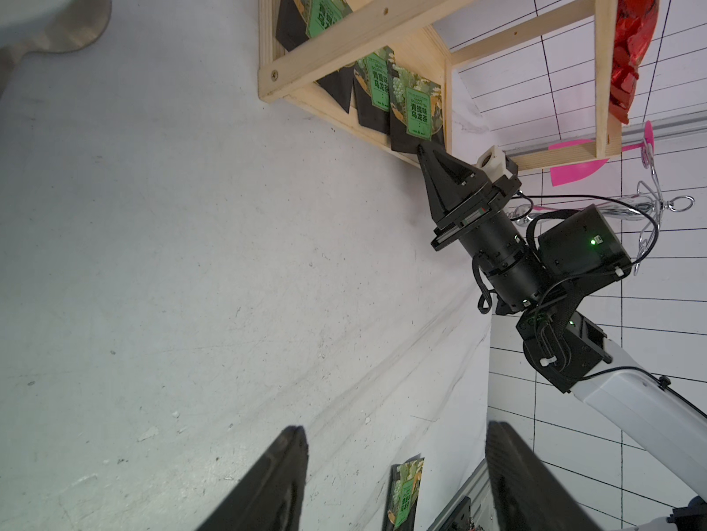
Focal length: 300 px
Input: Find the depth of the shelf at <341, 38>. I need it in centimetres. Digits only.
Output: 18.1
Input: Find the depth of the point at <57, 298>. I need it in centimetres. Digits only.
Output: 15.4
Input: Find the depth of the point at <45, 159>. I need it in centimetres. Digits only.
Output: 15.2
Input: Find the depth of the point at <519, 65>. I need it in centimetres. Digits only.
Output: 50.7
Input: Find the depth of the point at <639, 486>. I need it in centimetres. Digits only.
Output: 51.4
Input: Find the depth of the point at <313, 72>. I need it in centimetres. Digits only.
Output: 19.8
